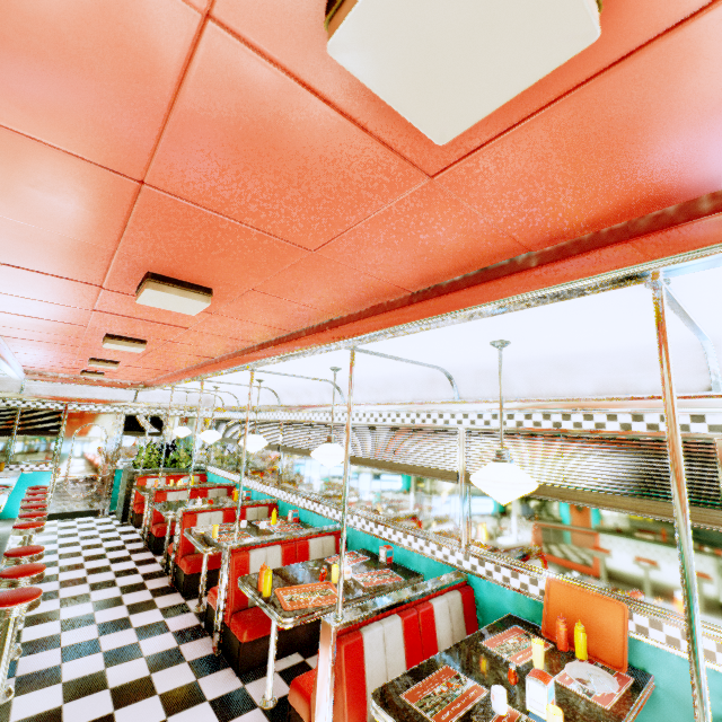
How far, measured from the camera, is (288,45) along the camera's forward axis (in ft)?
2.42

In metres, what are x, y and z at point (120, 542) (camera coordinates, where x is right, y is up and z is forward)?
(-4.76, -3.58, 7.14)

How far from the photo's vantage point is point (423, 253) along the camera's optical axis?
5.18 ft

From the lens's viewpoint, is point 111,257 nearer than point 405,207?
No

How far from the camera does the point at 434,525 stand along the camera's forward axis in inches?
157

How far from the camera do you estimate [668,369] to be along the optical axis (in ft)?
4.61

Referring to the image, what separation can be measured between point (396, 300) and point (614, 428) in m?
2.10

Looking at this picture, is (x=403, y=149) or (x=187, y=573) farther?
(x=187, y=573)

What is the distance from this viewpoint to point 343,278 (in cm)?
189

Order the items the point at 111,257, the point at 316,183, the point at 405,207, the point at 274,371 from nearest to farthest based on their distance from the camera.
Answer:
the point at 316,183, the point at 405,207, the point at 111,257, the point at 274,371

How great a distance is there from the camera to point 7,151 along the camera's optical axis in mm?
1084

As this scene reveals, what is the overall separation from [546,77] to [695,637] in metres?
1.79

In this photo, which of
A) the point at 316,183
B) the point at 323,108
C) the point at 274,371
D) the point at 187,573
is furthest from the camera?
the point at 187,573

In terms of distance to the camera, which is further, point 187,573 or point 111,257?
point 187,573

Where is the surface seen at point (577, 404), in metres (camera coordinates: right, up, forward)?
(1.76, -0.35, 2.95)

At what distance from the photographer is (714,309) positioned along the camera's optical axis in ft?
5.79

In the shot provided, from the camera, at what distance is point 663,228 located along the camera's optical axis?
119 cm

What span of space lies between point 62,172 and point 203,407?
9.23 metres

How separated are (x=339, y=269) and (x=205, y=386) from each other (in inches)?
246

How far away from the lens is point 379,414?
16.0 ft

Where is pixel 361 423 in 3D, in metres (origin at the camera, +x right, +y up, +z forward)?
(0.01, -0.89, 5.11)

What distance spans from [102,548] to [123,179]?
315 inches

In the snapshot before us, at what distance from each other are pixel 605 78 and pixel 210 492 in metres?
8.55
